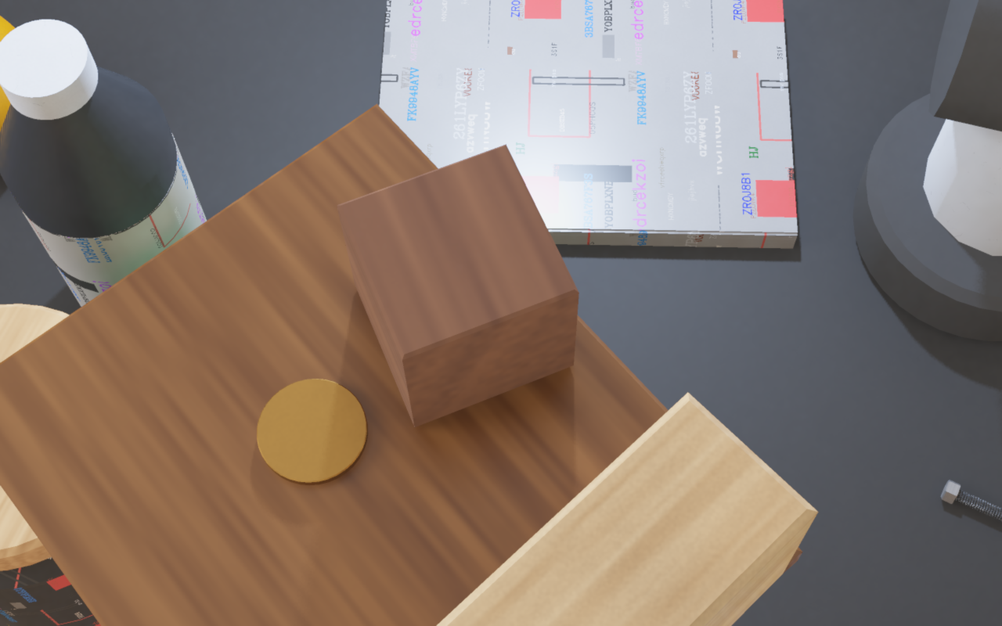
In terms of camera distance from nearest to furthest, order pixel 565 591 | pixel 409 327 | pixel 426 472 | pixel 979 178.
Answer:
1. pixel 565 591
2. pixel 409 327
3. pixel 426 472
4. pixel 979 178

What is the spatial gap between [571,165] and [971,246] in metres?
0.17

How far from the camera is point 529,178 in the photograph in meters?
0.63

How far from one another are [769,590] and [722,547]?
353mm

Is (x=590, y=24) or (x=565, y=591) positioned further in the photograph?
(x=590, y=24)

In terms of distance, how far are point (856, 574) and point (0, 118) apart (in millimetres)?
386

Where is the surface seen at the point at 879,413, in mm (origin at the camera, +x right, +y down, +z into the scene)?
(151, 40, 594)

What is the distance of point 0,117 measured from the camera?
23.89 inches

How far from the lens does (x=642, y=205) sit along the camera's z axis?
62.3 centimetres

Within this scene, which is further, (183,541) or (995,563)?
(995,563)

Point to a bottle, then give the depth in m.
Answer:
[89,160], 0.496 m

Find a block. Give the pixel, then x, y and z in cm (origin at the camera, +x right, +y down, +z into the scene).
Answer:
[461,283], at (-0.7, -0.5, 25.1)

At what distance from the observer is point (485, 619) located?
220 millimetres

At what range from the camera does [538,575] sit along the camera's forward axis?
22.3 centimetres

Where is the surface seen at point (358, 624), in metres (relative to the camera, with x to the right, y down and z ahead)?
(-0.025, 0.054, 0.258)

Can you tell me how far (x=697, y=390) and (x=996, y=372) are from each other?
0.12 metres

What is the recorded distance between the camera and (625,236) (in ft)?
2.04

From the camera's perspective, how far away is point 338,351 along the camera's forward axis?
11.05 inches

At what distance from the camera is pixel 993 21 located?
0.47 meters
